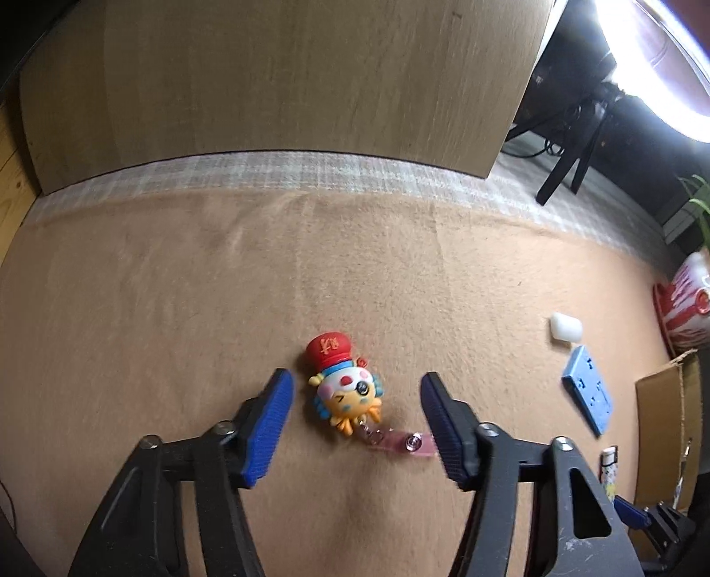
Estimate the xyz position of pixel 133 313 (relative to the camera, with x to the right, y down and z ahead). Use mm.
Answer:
(-138, 7, 127)

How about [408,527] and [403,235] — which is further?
[403,235]

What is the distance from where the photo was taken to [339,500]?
0.108 meters

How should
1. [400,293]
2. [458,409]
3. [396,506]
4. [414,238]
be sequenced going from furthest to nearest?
1. [414,238]
2. [400,293]
3. [396,506]
4. [458,409]

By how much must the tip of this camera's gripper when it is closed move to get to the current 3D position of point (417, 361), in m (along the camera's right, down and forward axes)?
(0.034, -0.002, 0.015)

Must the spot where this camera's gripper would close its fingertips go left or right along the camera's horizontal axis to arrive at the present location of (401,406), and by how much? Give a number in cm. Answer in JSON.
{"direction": "right", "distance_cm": 2.4}

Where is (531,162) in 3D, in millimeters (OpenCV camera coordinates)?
(257, -204, 300)

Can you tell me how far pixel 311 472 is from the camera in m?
0.112

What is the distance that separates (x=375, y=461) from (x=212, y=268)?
0.466ft

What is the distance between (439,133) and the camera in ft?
0.664

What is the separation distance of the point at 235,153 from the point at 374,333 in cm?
19.7

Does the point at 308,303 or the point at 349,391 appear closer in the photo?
the point at 349,391

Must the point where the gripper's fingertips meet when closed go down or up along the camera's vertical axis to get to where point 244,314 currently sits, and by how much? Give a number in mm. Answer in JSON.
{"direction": "up", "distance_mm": 28}

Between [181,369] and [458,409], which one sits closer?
[458,409]

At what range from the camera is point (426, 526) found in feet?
0.344

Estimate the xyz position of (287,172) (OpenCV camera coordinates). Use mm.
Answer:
(-55, -102, 196)

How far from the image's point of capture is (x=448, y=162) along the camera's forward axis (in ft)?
0.745

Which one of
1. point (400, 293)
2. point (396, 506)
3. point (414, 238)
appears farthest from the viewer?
point (414, 238)

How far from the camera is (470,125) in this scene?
19.4cm

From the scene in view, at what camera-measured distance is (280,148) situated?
20.6 centimetres

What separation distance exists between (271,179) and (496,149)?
8.35 inches

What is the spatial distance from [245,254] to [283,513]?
147mm

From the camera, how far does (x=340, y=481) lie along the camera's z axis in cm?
11.2

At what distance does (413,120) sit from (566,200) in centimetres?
25.9

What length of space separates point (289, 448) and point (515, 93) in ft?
1.038

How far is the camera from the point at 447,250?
0.183 m

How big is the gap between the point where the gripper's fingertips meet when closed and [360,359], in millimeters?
7
